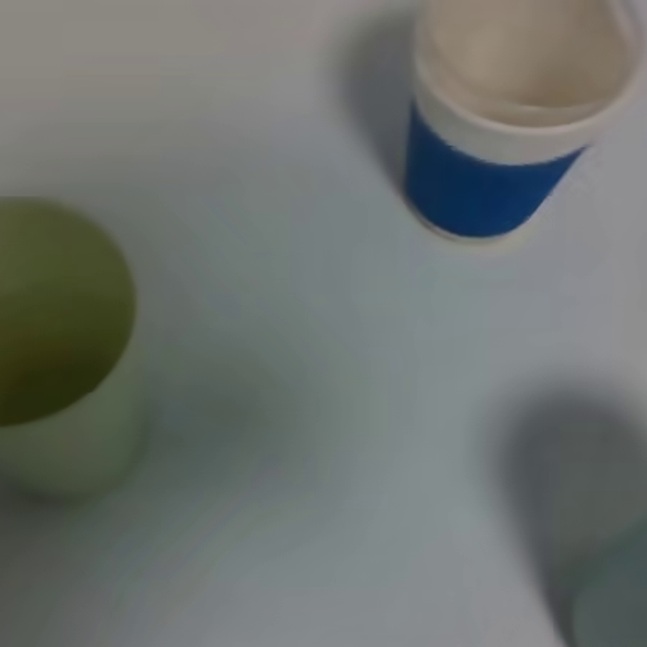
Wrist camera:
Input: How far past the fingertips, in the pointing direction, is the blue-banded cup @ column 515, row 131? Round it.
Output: 21 cm.
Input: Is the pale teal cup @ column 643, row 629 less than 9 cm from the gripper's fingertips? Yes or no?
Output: No.
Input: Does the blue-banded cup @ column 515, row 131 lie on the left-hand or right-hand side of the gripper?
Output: Right.
